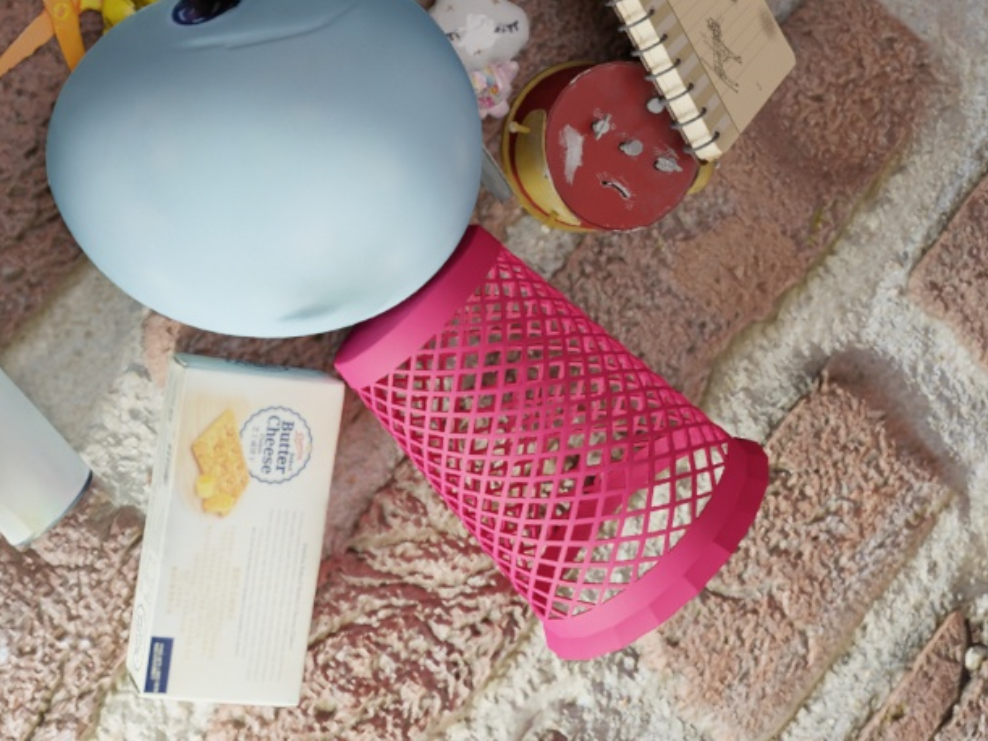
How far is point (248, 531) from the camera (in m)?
0.91
